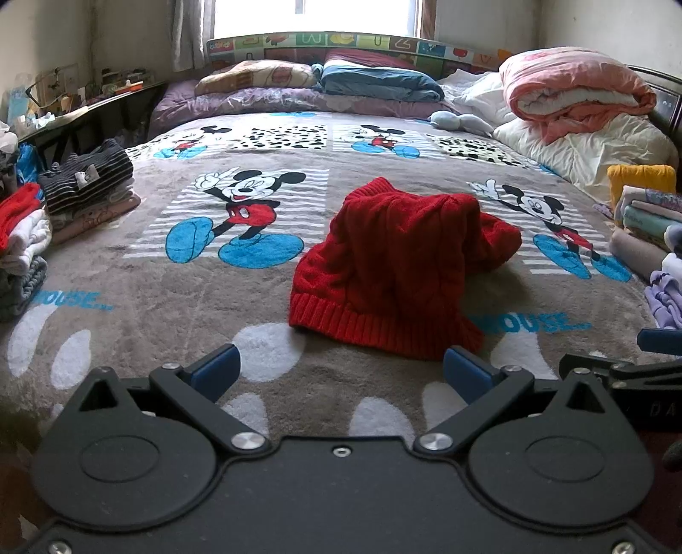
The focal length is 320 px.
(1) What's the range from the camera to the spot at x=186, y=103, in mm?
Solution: 1236 millimetres
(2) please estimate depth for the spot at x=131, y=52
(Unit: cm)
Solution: 128.9 centimetres
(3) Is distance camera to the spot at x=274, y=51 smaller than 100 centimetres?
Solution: nope
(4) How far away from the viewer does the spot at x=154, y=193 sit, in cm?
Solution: 56.5 centimetres
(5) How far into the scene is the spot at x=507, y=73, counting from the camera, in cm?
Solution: 95.5 centimetres
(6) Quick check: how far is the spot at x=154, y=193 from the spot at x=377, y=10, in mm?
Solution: 1710 millimetres
